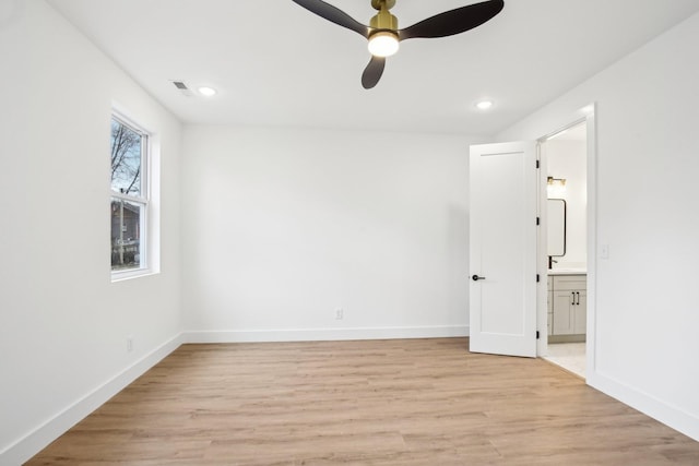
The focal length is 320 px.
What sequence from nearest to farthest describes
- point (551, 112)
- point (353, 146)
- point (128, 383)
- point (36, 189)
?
point (36, 189)
point (128, 383)
point (551, 112)
point (353, 146)

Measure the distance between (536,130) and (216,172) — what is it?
3.64 m

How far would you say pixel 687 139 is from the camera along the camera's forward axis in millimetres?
2053

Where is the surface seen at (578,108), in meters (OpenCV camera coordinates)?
(2.03, -1.10, 2.87)

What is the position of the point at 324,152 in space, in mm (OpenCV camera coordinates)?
(-306, -1007, 4031)

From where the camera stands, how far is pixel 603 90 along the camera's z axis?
104 inches

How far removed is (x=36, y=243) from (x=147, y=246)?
4.78 ft

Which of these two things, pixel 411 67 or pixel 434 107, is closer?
pixel 411 67

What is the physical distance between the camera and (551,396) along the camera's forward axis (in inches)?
100

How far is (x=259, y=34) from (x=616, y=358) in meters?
3.56

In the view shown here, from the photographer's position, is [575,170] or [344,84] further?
[575,170]

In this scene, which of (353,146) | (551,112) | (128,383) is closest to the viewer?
(128,383)

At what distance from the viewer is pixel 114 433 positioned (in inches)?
80.1

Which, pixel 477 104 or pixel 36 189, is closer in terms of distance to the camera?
pixel 36 189

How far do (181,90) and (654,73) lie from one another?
12.3 feet

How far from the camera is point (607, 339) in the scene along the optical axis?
2.59m

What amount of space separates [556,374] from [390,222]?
2290mm

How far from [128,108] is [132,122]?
242 millimetres

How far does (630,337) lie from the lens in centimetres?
240

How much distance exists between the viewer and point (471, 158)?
3.62 metres

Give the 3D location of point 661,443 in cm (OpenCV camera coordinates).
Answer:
(188, 127, 196)

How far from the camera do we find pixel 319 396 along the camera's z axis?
8.32ft

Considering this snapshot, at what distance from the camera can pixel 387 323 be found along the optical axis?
4.08 meters
